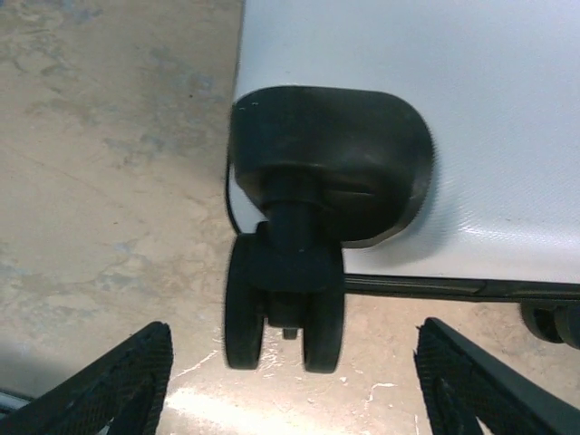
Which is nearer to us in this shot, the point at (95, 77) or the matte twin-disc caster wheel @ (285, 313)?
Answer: the matte twin-disc caster wheel @ (285, 313)
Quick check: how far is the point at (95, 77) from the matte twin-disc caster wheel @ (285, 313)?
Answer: 34.5cm
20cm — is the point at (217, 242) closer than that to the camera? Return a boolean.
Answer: false
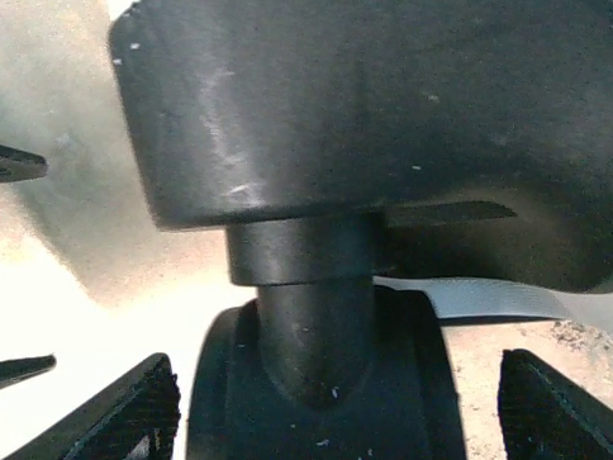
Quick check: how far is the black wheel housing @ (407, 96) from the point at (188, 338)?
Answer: 25.8cm
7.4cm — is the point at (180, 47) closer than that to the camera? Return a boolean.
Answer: true
